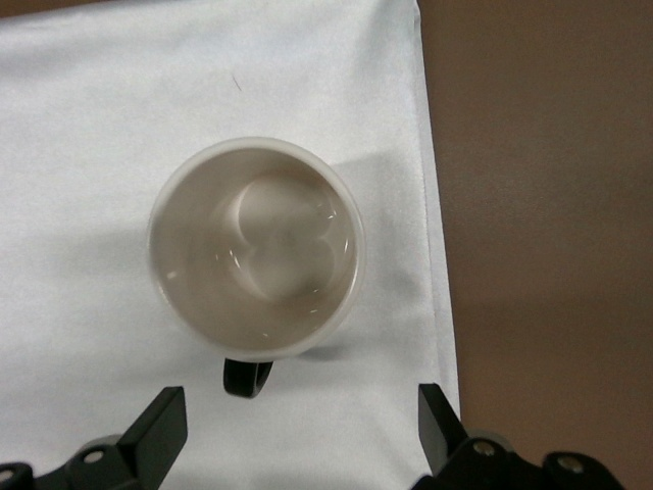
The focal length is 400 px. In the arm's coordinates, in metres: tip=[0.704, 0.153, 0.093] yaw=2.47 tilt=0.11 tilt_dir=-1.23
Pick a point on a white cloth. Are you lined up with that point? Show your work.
White cloth: pixel (116, 89)
Where the gripper would land: (323, 332)
Offset right in the picture ≈ -0.131 m
Offset up in the picture ≈ 0.157 m
Picture right, in the arm's axes = (cos(yaw), sin(yaw)) = (cos(2.47), sin(2.47)) = (-0.783, 0.622)
Picture up, in the arm's axes = (-sin(yaw), cos(yaw)) = (-0.622, -0.783)
Move = offset right × picture right + offset up × picture up = -0.131 × (-0.783, 0.622) + 0.157 × (-0.622, -0.783) = (0.005, -0.204) m
Goal = tip + move = (0.704, 0.153) + (0.005, -0.204) = (0.709, -0.051) m
Distance to move = √(0.005² + (-0.204)²) = 0.204 m
Lined up (within 0.02 m)? 0.204 ≥ 0.02, so no
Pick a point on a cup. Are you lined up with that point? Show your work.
Cup: pixel (257, 239)
Where the gripper would land: (323, 332)
Offset right in the picture ≈ -0.041 m
Offset up in the picture ≈ 0.059 m
Picture right, in the arm's axes = (cos(yaw), sin(yaw)) = (cos(2.47), sin(2.47)) = (-0.783, 0.622)
Picture up, in the arm's axes = (-sin(yaw), cos(yaw)) = (-0.622, -0.783)
Move = offset right × picture right + offset up × picture up = -0.041 × (-0.783, 0.622) + 0.059 × (-0.622, -0.783) = (-0.005, -0.072) m
Goal = tip + move = (0.704, 0.153) + (-0.005, -0.072) = (0.699, 0.081) m
Distance to move = √((-0.005)² + (-0.072)²) = 0.072 m
Lined up (within 0.02 m)? 0.072 ≥ 0.02, so no
